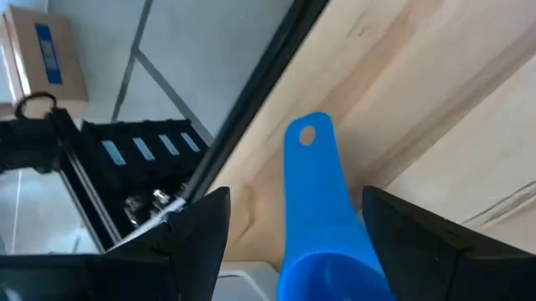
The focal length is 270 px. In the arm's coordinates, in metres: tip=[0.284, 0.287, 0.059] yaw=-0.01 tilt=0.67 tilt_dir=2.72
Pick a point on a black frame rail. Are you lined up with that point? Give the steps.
Black frame rail: at (251, 109)
Going straight down, the gripper lands at: (327, 185)
Offset right in the picture ≈ -0.078 m
Offset up in the picture ≈ 0.039 m
Picture right, in the arm's axes = (cos(yaw), sin(yaw)) = (cos(-0.01), sin(-0.01)) = (1.000, -0.010)
Picture up, in the arm's axes = (-sin(yaw), cos(yaw)) = (0.010, 1.000)
Move = offset right × picture right + offset up × picture up = -0.078 × (1.000, -0.010) + 0.039 × (0.010, 1.000) = (-0.078, 0.040) m
New position = tip + move = (0.284, 0.287) + (-0.078, 0.040) = (0.206, 0.327) m
Length of the move = √((-0.078)² + 0.040²) = 0.088 m
Lined up (within 0.02 m)? 0.088 ≥ 0.02, so no
